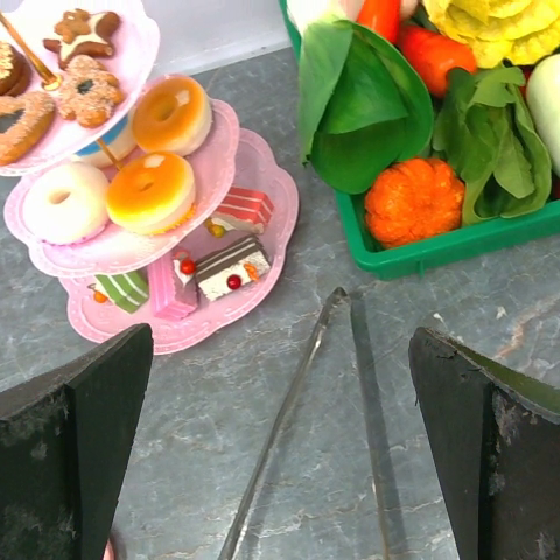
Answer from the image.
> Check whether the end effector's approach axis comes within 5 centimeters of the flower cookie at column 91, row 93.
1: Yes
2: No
2
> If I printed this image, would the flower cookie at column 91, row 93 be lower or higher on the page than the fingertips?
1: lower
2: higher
2
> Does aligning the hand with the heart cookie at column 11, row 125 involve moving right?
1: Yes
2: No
2
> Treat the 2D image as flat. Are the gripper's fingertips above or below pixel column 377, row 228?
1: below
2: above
1
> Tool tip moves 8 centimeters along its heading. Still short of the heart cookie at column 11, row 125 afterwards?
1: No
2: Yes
2
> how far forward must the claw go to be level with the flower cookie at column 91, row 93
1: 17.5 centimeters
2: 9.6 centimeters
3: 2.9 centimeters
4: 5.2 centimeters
1
